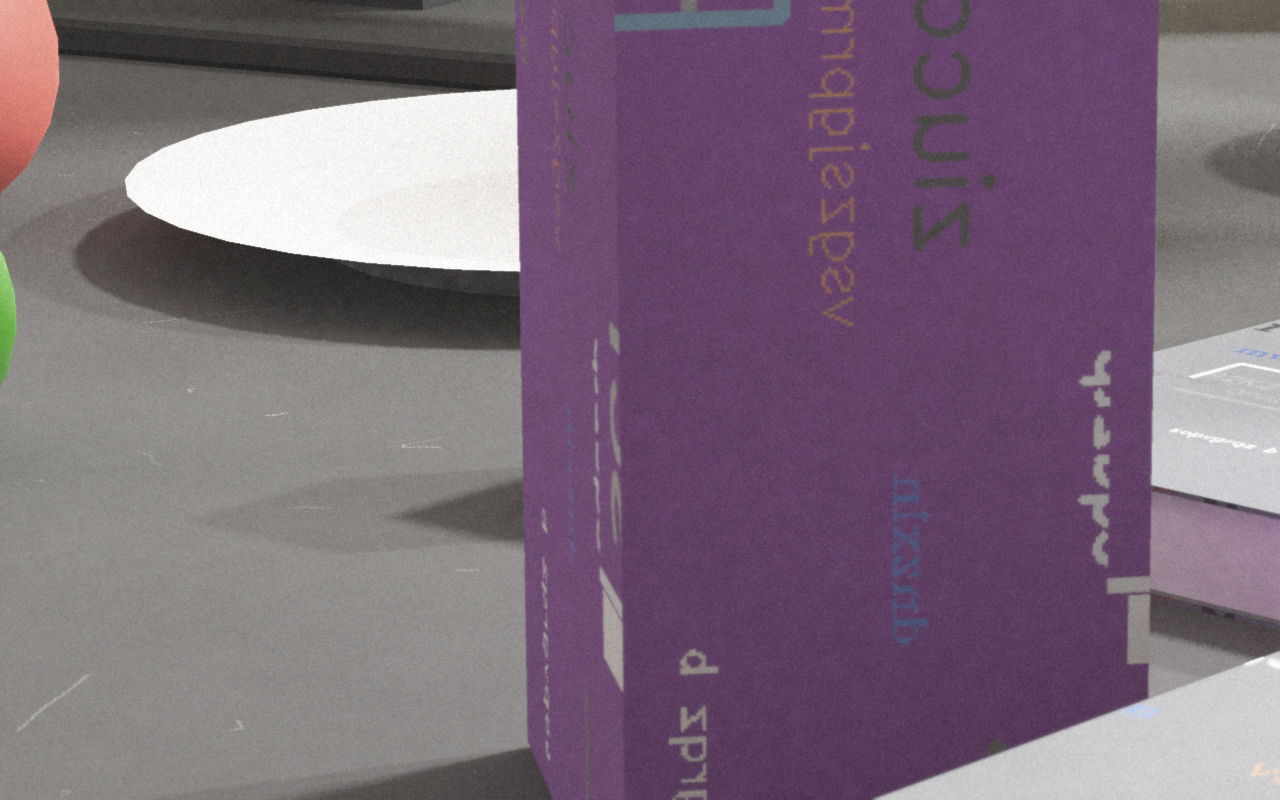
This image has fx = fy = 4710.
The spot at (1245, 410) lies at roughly 31.3 in from the camera.
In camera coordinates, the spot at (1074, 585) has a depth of 23.2 in.
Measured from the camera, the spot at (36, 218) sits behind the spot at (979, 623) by 18.6 in.
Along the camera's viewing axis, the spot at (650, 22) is 22.2 in out.
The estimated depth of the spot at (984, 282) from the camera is 22.7 in.
